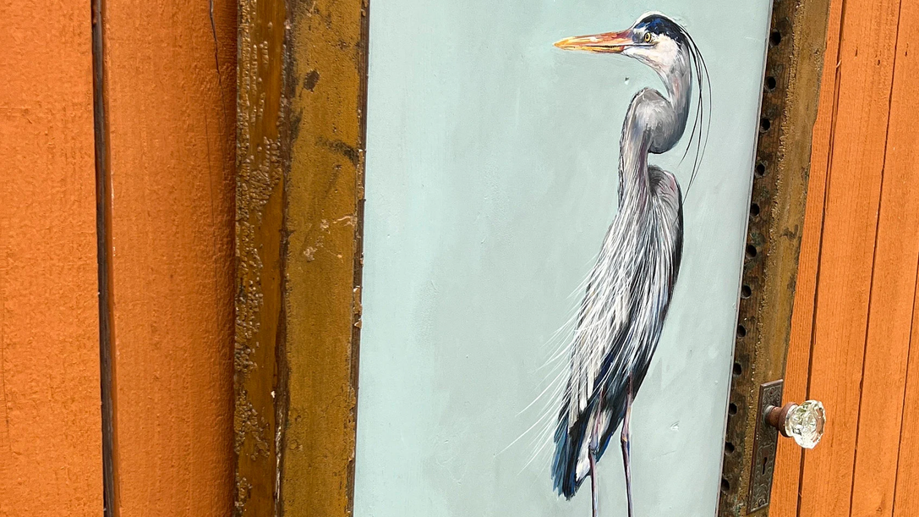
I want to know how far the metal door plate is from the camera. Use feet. 5.5 ft
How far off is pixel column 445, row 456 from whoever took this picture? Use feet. 4.2 ft
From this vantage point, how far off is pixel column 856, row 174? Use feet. 6.4 ft
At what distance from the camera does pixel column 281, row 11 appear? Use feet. 3.4 ft
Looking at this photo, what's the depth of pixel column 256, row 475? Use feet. 3.7 ft
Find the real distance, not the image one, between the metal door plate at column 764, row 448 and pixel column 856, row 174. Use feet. 1.4 ft
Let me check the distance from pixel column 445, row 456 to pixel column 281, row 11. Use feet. 1.3 ft
